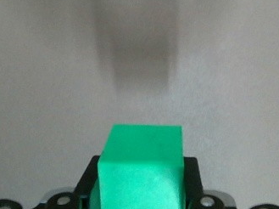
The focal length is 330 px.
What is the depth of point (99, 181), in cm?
14.2
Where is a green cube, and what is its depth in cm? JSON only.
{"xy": [141, 178], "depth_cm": 12.9}
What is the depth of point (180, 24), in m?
0.21
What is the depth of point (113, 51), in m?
0.22
